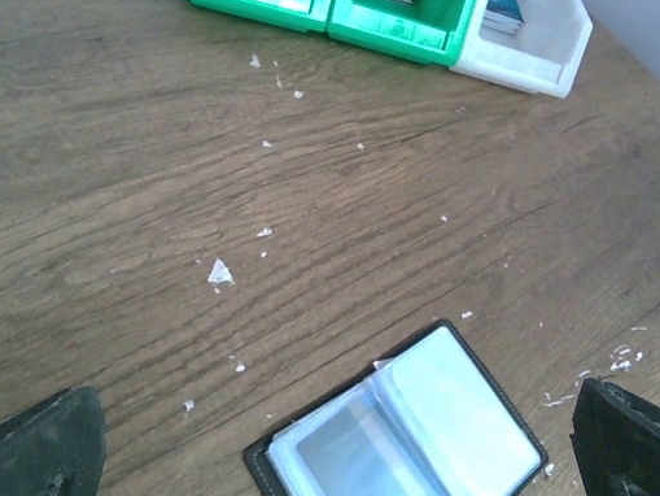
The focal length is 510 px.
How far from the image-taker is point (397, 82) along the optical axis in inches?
17.74

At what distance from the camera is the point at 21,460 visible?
0.074 metres

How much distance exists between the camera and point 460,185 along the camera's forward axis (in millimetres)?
410

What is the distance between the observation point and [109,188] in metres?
0.313

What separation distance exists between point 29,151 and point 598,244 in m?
0.433

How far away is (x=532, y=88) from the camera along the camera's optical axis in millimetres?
470

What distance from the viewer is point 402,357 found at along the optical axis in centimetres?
30.7

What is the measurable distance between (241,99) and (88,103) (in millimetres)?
106

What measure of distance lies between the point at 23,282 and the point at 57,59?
17.1 centimetres

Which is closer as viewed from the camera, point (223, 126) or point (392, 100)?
point (223, 126)

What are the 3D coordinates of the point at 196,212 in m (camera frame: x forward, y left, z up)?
(0.323, 0.085, 0.023)

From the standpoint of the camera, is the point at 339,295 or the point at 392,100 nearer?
the point at 339,295

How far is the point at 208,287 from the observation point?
0.301 m

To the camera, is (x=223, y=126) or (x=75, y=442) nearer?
(x=75, y=442)

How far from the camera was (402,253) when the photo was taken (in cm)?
35.8

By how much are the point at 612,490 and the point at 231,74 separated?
0.376 m

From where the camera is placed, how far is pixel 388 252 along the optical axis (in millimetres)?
355

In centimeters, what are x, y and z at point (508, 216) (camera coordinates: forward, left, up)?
(41.0, -14.6, 2.6)

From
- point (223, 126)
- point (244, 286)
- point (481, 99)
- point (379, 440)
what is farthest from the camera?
point (481, 99)

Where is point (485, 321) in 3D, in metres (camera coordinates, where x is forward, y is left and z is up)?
(0.352, -0.108, -0.051)

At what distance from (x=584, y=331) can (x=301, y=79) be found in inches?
11.59

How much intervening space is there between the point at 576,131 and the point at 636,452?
1.616 ft

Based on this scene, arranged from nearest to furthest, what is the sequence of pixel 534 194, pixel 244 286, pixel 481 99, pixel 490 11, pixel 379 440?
pixel 379 440
pixel 244 286
pixel 534 194
pixel 481 99
pixel 490 11
